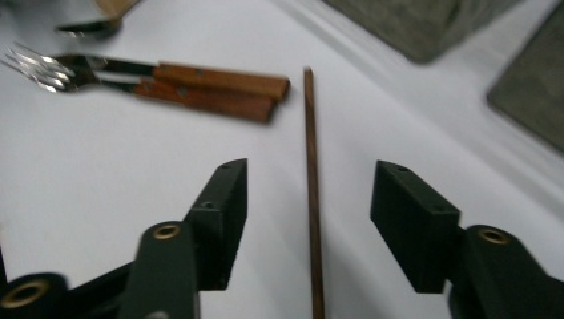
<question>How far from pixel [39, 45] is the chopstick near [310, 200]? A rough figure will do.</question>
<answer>269 millimetres</answer>
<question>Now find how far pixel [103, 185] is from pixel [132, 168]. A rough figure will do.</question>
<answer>19 millimetres</answer>
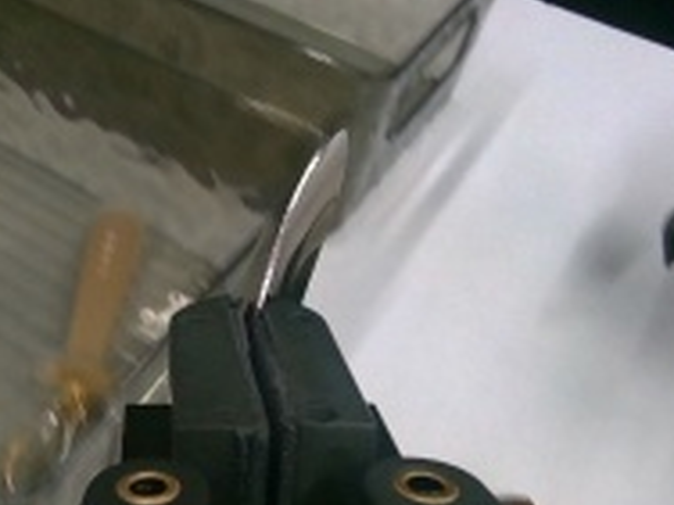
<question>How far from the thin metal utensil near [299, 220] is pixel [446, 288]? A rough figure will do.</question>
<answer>199 millimetres</answer>
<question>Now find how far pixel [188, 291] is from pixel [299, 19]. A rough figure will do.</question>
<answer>215 millimetres</answer>
